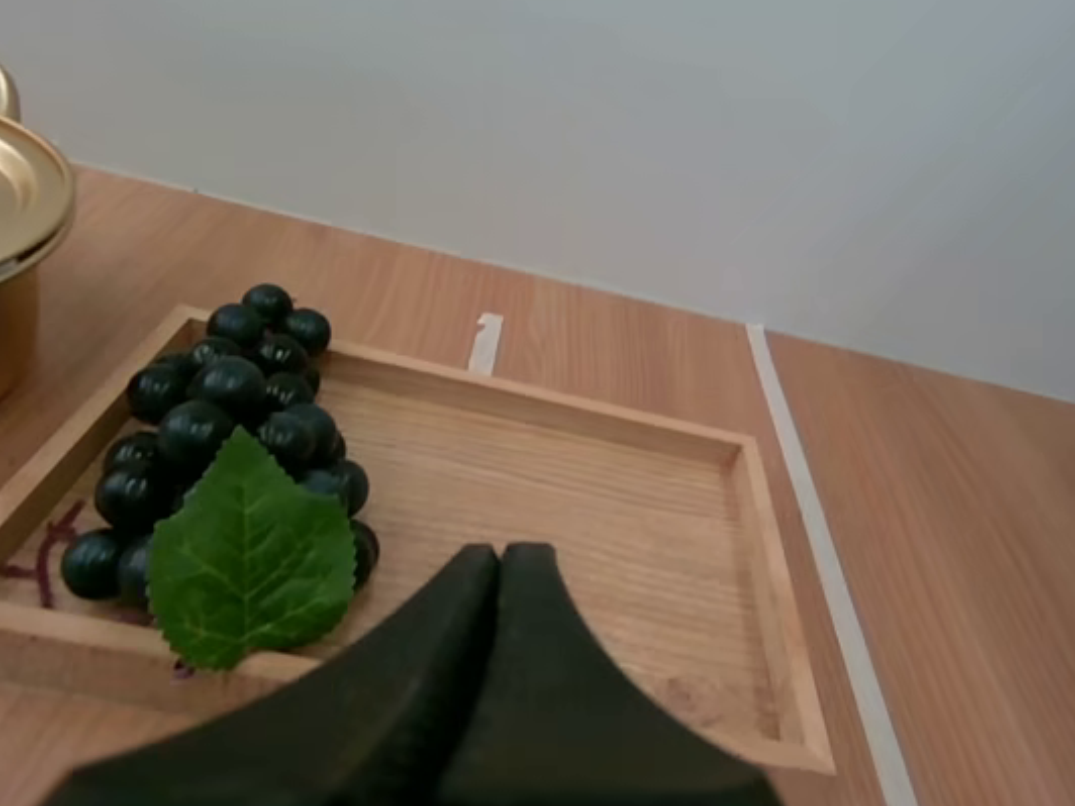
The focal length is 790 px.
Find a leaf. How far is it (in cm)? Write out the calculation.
Pixel: (249, 560)
Edges: (178, 510), (325, 633)
Size in pixels = sqrt((325 - 178)**2 + (633 - 510)**2) = 192 px
Physical size ~ 5.4 cm
Depth = focal length * physical size / size in pixels = 790 * 5.4 / 192 = 22.2 cm
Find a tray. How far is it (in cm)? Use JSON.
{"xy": [611, 518], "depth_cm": 31.8}
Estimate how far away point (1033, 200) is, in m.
0.462
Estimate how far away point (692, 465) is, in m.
0.359
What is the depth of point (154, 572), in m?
0.194
